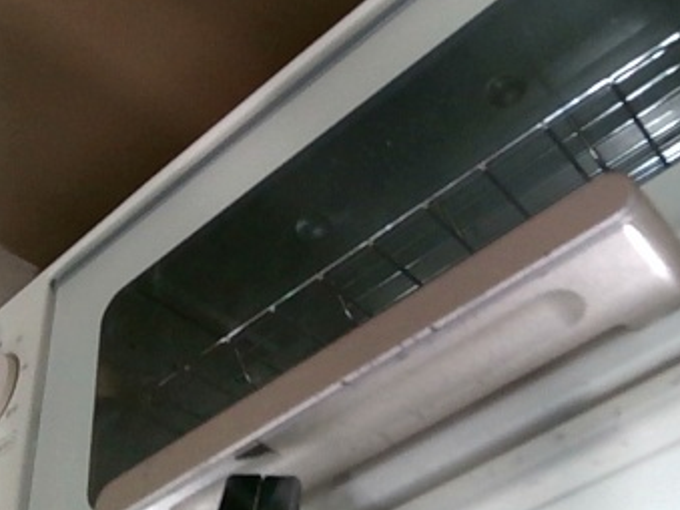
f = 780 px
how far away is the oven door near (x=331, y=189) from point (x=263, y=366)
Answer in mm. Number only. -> 63
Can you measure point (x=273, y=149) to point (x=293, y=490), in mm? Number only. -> 146
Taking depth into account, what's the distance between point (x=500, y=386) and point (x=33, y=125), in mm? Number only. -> 236
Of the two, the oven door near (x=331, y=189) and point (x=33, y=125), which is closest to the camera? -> oven door near (x=331, y=189)
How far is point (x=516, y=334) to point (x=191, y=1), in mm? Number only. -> 199
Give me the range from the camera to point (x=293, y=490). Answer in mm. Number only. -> 139
